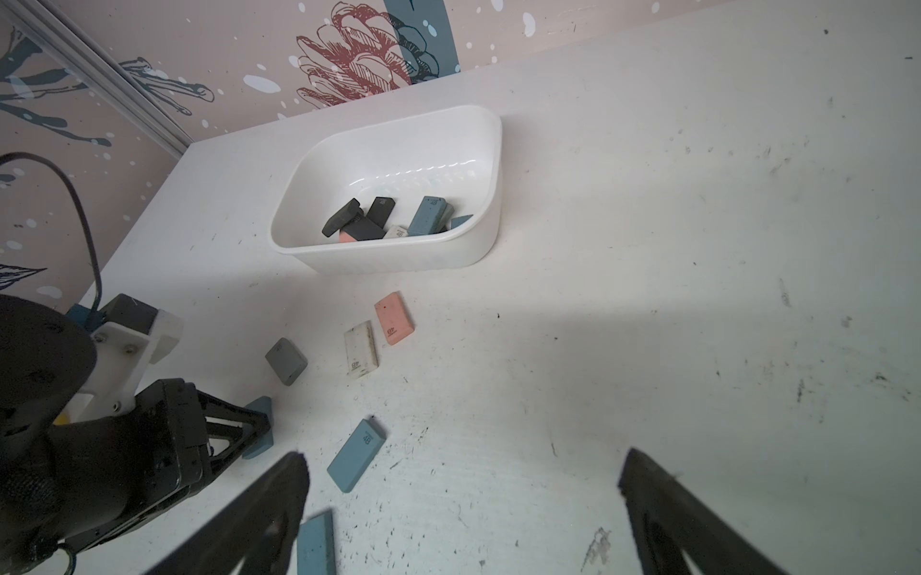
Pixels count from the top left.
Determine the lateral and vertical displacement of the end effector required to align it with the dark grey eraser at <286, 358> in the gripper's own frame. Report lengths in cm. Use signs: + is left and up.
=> (+17.8, -11.8)
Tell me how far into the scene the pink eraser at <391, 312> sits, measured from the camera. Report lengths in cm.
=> 31.0
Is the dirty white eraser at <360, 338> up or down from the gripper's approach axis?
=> down
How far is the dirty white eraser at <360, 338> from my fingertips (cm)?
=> 23.3
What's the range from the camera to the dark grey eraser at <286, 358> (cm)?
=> 32.2
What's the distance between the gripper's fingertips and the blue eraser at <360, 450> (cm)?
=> 19.5
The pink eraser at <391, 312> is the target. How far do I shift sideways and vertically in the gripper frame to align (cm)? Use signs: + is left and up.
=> (+7.0, -7.3)
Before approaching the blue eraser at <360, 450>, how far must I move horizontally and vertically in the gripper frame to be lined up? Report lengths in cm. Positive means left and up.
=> (+8.3, -13.7)
